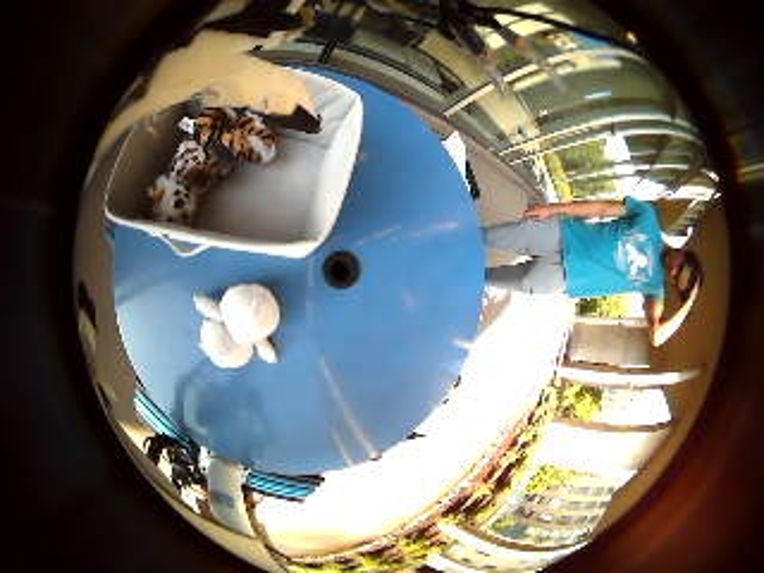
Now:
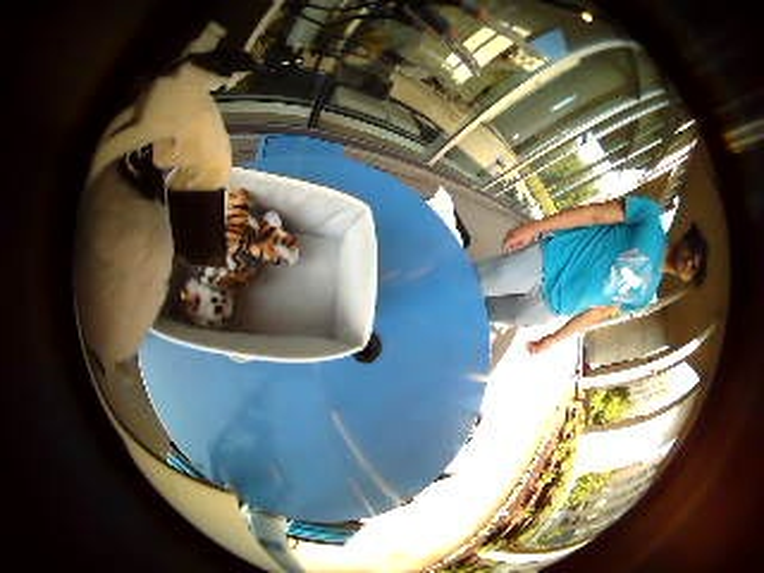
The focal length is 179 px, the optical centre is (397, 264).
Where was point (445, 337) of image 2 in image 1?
[435, 279]
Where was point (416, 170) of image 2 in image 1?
[432, 118]
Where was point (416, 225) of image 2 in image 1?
[419, 153]
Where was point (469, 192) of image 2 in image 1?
[486, 153]
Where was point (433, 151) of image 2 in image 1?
[452, 102]
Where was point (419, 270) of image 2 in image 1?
[415, 199]
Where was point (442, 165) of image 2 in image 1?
[460, 118]
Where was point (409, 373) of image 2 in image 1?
[389, 310]
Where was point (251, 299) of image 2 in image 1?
[219, 202]
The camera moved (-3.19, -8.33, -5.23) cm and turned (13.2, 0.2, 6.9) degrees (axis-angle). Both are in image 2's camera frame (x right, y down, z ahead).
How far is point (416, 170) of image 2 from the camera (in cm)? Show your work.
Match in image 1: (432, 118)
Lens distortion: too large to triangulate
Estimated depth ≈ 165.7 cm
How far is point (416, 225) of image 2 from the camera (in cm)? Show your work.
Match in image 1: (419, 153)
Lens distortion: too large to triangulate
Estimated depth ≈ 56.0 cm
